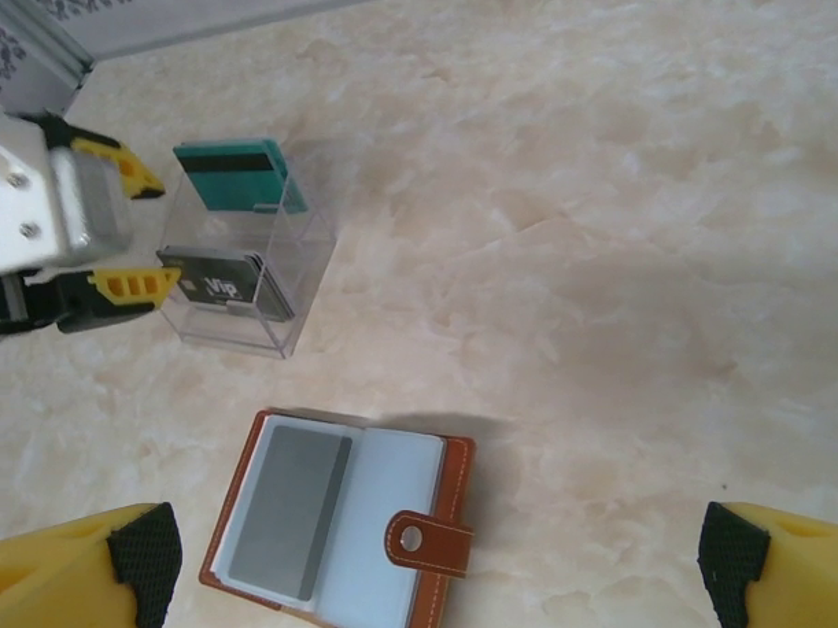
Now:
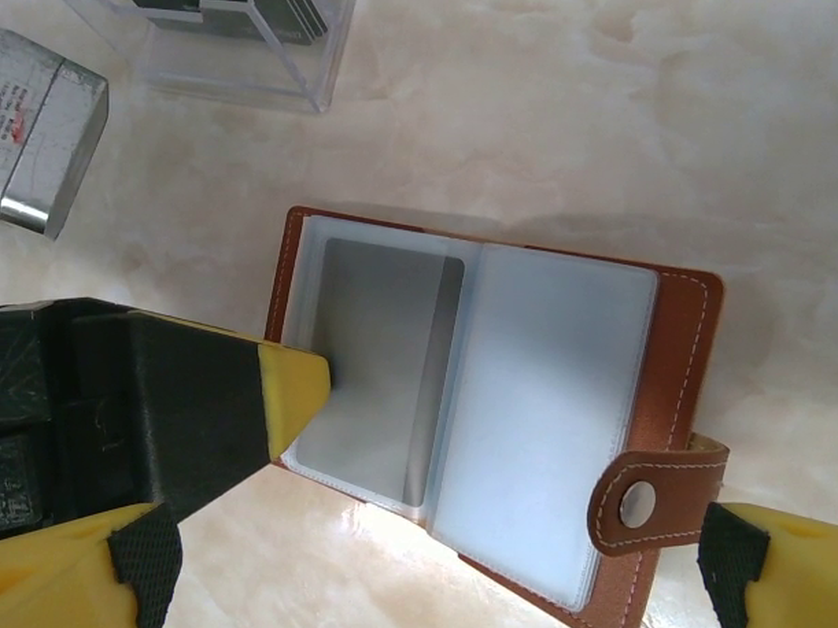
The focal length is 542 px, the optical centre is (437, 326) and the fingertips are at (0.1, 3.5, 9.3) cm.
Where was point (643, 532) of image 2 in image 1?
[419, 557]
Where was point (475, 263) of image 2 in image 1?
[358, 440]
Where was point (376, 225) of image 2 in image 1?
[306, 419]
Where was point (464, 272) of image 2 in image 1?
[351, 445]
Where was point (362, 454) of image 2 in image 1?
[276, 566]
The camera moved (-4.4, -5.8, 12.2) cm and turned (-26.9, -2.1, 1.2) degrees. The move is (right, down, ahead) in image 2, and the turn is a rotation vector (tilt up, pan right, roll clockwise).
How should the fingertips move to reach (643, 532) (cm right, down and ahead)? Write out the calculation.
Match in image 1: (419, 557)
Lens distortion: small
With the camera's turn undone = (419, 557) rotated by (26.9, 2.1, -1.2) degrees = (442, 290)
Shift in y = 290 - 532 = -242 px
Pixels from centre = 290 - 326 = -36 px
Depth = (focal length * move down - pixels from centre * move ahead) / shift = (542 * (-5.8) - (-36) * 12.2) / (-242) = (-3143.6 - (-439.2)) / (-242) = -2704.4 / (-242) = 11.2 cm
Right of the camera = (x - centre x) * depth / focal length = (643 - 437) * 11.2 / 542 = 4.3 cm
Down from the camera = (y - centre y) * depth / focal length = (532 - 326) * 11.2 / 542 = 4.3 cm
From the fingertips = (right, down, depth) - fingertips = (4.3, 4.3, 11.2) - (0.1, 3.5, 9.3) = (4.2, 0.8, 1.9) cm
Between the fingers? maybe
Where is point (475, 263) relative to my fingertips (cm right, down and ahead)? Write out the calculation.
Match in image 1: (358, 440)
Lens distortion: small
With the camera's turn undone = (358, 440) rotated by (26.9, 2.1, -1.2) degrees = (377, 182)
Shift in x = 377 - 475 = -98 px
Pixels from centre = 377 - 437 = -60 px
Depth = (focal length * move right - pixels from centre * move ahead) / shift = (542 * (-4.4) - (-60) * 12.2) / (-98) = (-2384.8 - (-732)) / (-98) = -1652.8 / (-98) = 16.9 cm
Right of the camera = (x - centre x) * depth / focal length = (475 - 437) * 16.9 / 542 = 1.2 cm
Down from the camera = (y - centre y) * depth / focal length = (263 - 326) * 16.9 / 542 = -2.0 cm
From the fingertips = (right, down, depth) - fingertips = (1.2, -2.0, 16.9) - (0.1, 3.5, 9.3) = (1.1, -5.5, 7.6) cm
Between the fingers? no
